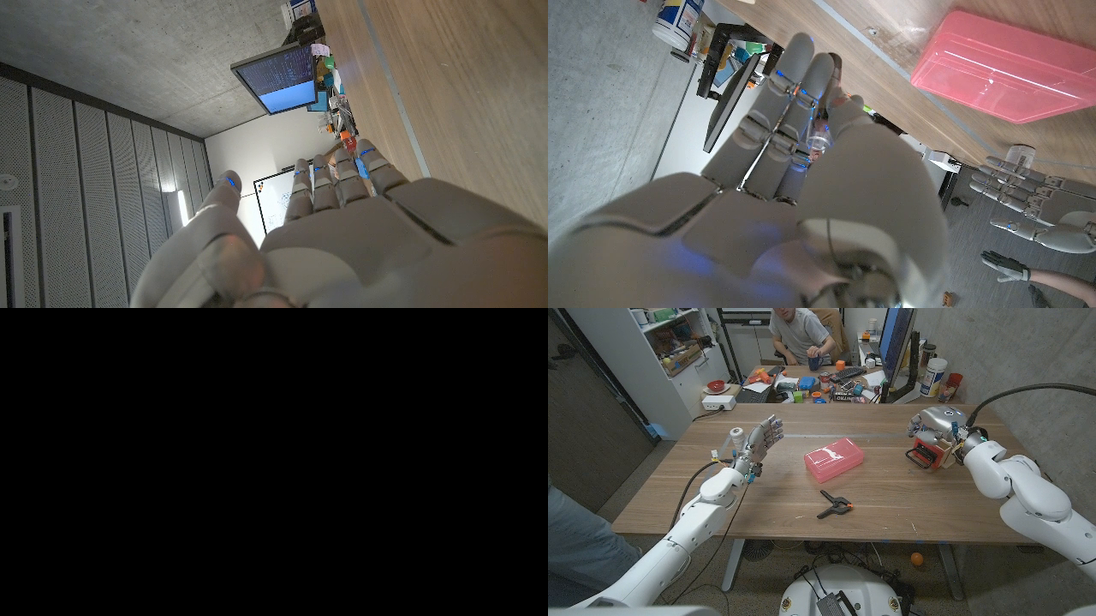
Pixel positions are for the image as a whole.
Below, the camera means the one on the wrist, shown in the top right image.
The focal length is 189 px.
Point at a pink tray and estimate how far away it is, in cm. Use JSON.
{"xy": [1011, 68], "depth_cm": 23.8}
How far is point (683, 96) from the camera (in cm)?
194.5
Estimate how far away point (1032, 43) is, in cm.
23.5
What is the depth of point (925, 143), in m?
0.834
